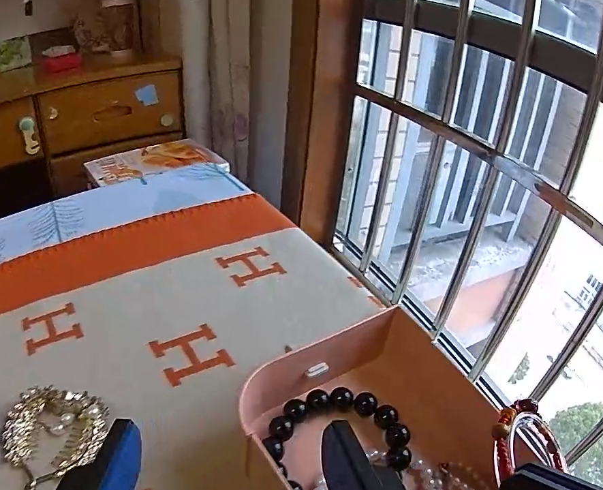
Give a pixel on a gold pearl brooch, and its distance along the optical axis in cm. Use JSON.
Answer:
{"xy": [55, 425], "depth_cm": 20.4}

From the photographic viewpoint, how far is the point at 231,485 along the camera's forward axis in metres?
0.20

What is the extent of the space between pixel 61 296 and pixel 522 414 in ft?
1.10

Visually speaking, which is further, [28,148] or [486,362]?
[28,148]

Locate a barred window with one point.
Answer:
[569,135]

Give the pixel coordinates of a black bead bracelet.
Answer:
(348, 401)

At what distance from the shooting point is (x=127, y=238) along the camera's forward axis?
0.38 metres

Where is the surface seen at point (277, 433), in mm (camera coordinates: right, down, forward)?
(-11, 105, 218)

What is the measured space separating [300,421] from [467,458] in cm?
10.9

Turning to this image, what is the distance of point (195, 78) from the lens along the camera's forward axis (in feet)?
3.00

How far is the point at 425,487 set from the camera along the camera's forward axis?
0.20 m

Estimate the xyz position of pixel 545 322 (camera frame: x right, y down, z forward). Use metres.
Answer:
(0.375, 0.096, 0.552)

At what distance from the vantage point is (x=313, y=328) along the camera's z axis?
0.31 m

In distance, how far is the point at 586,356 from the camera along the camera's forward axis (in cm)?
48.5

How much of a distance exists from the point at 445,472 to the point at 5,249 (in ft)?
1.44

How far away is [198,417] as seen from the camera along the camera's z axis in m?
0.23

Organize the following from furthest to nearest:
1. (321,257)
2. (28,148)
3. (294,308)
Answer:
(28,148), (321,257), (294,308)

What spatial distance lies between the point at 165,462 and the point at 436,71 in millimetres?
699

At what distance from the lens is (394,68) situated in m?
0.80

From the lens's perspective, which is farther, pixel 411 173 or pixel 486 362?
pixel 411 173
